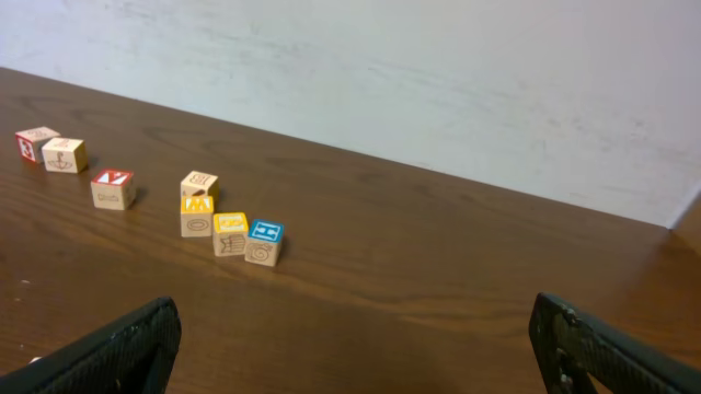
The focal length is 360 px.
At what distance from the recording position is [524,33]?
19.57 inches

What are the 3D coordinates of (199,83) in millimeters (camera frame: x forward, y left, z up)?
(584, 243, 185)

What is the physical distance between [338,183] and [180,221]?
217mm

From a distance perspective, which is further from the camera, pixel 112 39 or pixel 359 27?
pixel 112 39

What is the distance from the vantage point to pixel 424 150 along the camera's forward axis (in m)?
0.597

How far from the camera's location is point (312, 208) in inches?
17.18

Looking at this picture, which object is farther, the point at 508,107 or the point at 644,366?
the point at 508,107

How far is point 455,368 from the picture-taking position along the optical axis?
11.29 inches

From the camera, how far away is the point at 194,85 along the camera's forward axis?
0.587m

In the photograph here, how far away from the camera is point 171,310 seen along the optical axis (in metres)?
0.092

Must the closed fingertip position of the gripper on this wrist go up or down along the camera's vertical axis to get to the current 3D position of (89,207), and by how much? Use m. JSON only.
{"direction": "up", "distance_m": 0.023}

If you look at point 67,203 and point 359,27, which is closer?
point 67,203

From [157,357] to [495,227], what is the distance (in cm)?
48.1

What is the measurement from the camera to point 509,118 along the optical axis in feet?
1.825

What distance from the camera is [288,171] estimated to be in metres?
0.505

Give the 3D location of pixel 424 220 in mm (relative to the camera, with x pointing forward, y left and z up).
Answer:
(469, -102, -33)

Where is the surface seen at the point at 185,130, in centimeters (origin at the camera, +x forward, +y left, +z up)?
(54.6, 24.9, 10.0)

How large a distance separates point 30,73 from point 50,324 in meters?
0.576

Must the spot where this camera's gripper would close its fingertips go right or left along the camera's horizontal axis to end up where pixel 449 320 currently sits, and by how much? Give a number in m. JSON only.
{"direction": "right", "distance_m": 0.095}

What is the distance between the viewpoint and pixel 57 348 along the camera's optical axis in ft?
0.768

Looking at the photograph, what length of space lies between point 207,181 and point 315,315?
0.187m

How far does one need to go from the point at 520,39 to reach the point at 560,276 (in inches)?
12.91

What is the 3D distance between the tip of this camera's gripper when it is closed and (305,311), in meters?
0.221

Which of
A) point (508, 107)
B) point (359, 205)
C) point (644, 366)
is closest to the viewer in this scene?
point (644, 366)

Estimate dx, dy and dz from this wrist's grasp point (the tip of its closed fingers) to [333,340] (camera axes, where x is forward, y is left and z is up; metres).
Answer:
(0.190, 0.011, -0.082)

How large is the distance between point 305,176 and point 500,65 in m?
0.329

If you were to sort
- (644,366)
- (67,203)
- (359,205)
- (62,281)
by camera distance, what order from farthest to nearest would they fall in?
1. (359,205)
2. (67,203)
3. (62,281)
4. (644,366)
